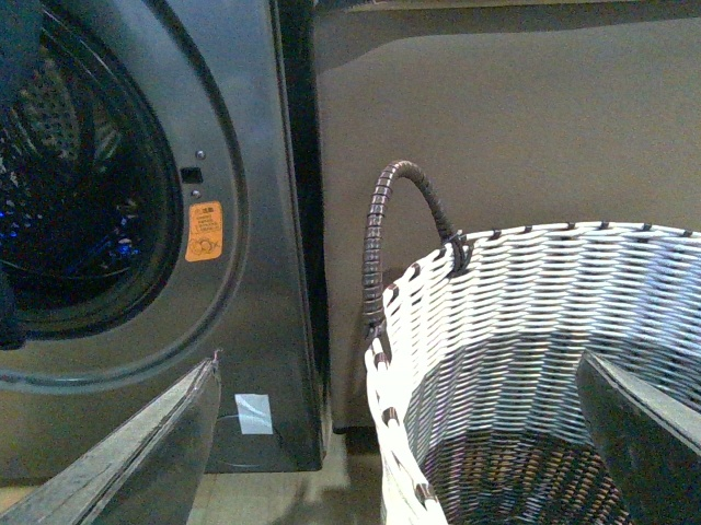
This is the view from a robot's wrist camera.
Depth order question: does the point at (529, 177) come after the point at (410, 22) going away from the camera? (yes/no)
yes
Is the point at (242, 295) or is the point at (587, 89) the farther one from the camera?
the point at (242, 295)
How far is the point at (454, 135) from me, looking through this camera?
0.383 meters
